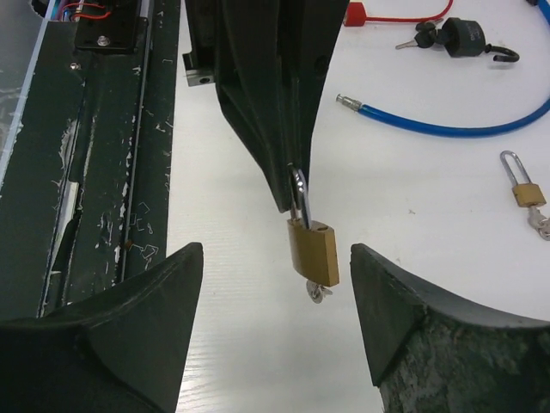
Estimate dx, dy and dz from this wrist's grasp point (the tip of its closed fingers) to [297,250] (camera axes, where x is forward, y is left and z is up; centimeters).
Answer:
(4.3, -1.2, -0.4)

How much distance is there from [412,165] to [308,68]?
0.294 meters

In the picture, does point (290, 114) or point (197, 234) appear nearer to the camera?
point (290, 114)

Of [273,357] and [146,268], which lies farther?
[146,268]

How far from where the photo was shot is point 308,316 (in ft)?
1.046

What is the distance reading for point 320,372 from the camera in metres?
0.300

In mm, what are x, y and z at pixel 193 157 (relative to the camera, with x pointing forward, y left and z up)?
(376, 94, 59)

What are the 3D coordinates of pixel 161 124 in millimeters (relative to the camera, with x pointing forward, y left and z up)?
(407, 141, 104)

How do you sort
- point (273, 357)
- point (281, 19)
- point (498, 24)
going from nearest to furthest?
point (281, 19), point (273, 357), point (498, 24)

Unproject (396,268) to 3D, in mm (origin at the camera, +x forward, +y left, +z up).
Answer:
(111, -39, -19)

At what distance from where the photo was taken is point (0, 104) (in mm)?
372

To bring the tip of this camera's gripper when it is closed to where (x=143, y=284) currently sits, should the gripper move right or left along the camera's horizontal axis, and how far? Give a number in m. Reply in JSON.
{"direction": "left", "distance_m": 0.038}

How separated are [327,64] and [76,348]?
14.4 centimetres

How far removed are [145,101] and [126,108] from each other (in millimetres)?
35

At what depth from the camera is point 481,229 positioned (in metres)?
0.380

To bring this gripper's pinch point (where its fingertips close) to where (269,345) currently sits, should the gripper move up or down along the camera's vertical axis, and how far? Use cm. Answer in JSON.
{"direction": "down", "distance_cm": 10.4}

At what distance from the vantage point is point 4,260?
0.998 feet

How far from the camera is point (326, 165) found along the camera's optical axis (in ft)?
1.284

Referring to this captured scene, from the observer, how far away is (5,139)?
355 mm

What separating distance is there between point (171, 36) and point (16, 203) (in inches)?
11.46

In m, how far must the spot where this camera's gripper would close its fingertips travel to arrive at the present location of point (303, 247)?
0.039

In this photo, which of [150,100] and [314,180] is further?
[150,100]

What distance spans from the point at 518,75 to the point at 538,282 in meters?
0.321

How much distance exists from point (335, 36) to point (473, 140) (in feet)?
1.211

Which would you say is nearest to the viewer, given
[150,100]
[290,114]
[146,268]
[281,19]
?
[281,19]

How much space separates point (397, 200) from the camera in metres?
0.383

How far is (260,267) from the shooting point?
33.3cm
